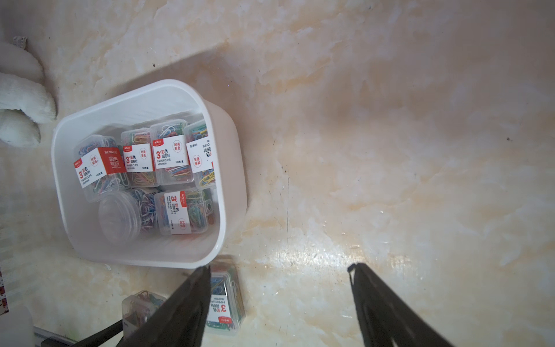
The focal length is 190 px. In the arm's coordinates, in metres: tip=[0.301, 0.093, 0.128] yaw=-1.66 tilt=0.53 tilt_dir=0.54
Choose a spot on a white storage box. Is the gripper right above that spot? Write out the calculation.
White storage box: pixel (166, 99)
Going straight down, the gripper lands at: (317, 217)
Error right in the image ≈ -0.147 m
Error up in the image ≈ 0.114 m
Image right, in the arm's axes = (cos(yaw), sin(yaw)) = (cos(-1.66), sin(-1.66)) = (-0.089, -0.996)
Image up, in the arm's axes = (-sin(yaw), cos(yaw)) = (0.996, -0.089)
Move = error right · image right + error up · image up = -0.147 · (-0.089, -0.996) + 0.114 · (0.996, -0.089) = (0.127, 0.136) m
Goal = tip + move = (0.301, 0.093) + (0.127, 0.136) = (0.428, 0.229) m
Distance to move = √(0.127² + 0.136²) = 0.186 m
Lined up (within 0.02 m)? 0.186 ≥ 0.02, so no
